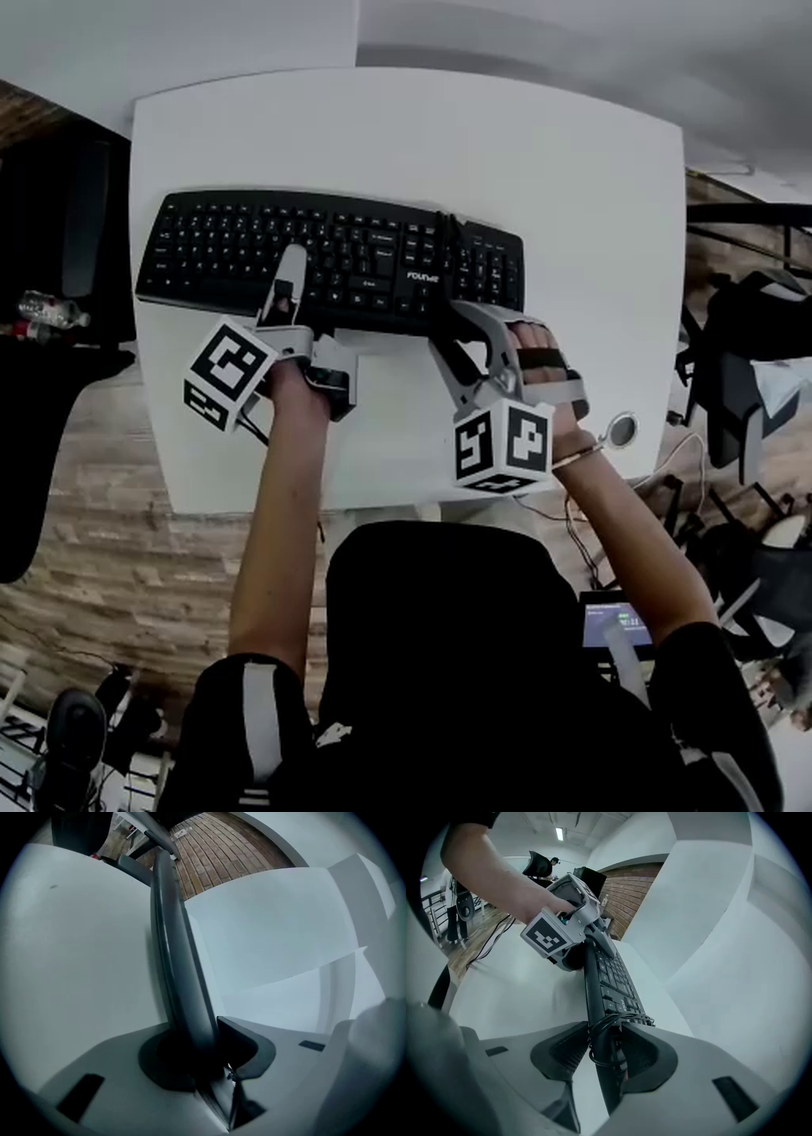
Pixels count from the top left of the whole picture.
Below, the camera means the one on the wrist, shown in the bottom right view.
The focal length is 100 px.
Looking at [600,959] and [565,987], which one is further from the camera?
[565,987]

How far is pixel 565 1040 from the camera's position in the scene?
64mm

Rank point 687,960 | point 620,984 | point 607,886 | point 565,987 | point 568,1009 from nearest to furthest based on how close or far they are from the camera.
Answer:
point 620,984
point 568,1009
point 565,987
point 687,960
point 607,886

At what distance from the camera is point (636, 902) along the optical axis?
0.743 m

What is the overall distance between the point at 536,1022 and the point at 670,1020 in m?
0.343

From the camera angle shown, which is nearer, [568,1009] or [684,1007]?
[568,1009]

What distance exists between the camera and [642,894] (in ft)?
2.244

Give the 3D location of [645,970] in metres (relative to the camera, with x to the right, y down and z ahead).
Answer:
(0.153, -0.014, 0.389)

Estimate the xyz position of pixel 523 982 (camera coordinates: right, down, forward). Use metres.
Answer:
(-0.176, 0.018, 0.159)

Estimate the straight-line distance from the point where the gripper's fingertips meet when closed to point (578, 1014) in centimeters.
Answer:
8.2

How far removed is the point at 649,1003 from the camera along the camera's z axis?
263mm

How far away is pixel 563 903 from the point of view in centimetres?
11.3

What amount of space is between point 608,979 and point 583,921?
3.81 inches

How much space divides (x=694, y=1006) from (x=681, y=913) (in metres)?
0.346

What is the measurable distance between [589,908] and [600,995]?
12.8cm

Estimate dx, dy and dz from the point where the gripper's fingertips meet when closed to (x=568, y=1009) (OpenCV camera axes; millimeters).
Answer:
(-70, 14, 60)

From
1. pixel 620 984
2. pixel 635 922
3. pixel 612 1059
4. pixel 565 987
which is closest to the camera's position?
pixel 612 1059

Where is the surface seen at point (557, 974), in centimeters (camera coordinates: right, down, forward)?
(-11.8, 0.1, 20.7)

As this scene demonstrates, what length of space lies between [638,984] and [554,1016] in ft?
0.816

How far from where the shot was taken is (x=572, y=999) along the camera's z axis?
18.3 cm

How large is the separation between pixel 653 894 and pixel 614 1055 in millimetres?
641

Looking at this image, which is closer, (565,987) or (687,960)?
(565,987)

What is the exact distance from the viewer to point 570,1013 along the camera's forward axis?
0.534ft

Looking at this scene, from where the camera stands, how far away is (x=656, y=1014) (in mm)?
246

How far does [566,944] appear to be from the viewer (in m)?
0.113

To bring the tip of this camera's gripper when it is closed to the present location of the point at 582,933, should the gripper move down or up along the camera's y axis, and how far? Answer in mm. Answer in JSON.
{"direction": "up", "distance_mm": 114}

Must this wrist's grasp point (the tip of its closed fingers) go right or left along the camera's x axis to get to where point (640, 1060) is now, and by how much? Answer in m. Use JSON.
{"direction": "right", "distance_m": 0.036}
